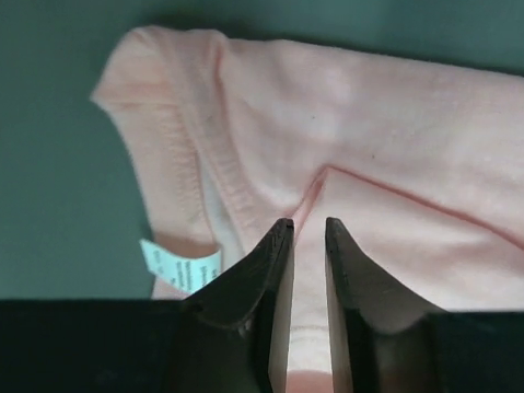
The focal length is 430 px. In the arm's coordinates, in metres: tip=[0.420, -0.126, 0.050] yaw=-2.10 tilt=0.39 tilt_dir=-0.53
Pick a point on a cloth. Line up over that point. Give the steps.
Cloth: at (495, 188)
Where the gripper would land: (308, 200)
Gap right in the image: about 0.071 m
Gap up in the image: about 0.004 m
Image right, in the arm's axes = (cos(yaw), sin(yaw)) = (cos(-2.10), sin(-2.10)) = (-0.505, -0.863)
Image up, in the arm's axes = (-sin(yaw), cos(yaw)) = (0.863, -0.505)
Move = gap right * image right + gap up * image up = 0.071 * (-0.505, -0.863) + 0.004 * (0.863, -0.505) = (-0.032, -0.063) m
New position = tip + move = (0.420, -0.126) + (-0.032, -0.063) = (0.388, -0.189) m
Distance to move = sqrt((-0.032)^2 + (-0.063)^2) = 0.071 m
Lined up before moving (within 0.02 m)? 0.071 >= 0.02, so no
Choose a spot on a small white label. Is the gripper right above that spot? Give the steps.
Small white label: at (188, 275)
Where the gripper would land: (308, 200)
Gap right in the image: about -0.053 m
Gap up in the image: about -0.038 m
Image right, in the arm's axes = (cos(yaw), sin(yaw)) = (cos(-2.10), sin(-2.10)) = (-0.505, -0.863)
Image up, in the arm's axes = (-sin(yaw), cos(yaw)) = (0.863, -0.505)
Move = gap right * image right + gap up * image up = -0.053 * (-0.505, -0.863) + (-0.038) * (0.863, -0.505) = (-0.006, 0.065) m
New position = tip + move = (0.420, -0.126) + (-0.006, 0.065) = (0.414, -0.061) m
Distance to move = sqrt((-0.006)^2 + 0.065^2) = 0.065 m
Lined up (within 0.02 m)? 0.065 >= 0.02, so no
